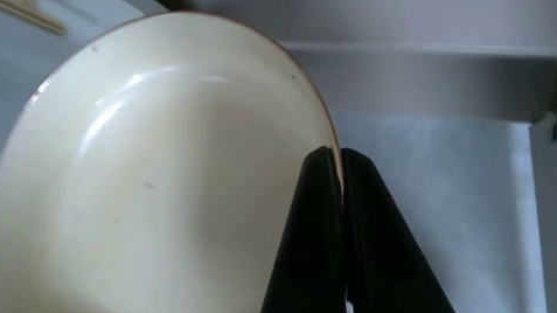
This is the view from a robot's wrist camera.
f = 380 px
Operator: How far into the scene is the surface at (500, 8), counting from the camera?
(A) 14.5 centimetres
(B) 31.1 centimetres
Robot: B
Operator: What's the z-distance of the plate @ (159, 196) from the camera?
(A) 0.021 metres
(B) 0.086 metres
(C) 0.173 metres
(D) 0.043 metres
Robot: C
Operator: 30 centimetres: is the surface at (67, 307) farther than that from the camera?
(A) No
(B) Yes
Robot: A
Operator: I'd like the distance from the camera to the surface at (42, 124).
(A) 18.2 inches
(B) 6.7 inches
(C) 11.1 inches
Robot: B
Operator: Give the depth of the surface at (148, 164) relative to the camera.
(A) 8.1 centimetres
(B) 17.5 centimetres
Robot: B
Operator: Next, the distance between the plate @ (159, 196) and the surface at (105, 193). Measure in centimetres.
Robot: 2.4 centimetres
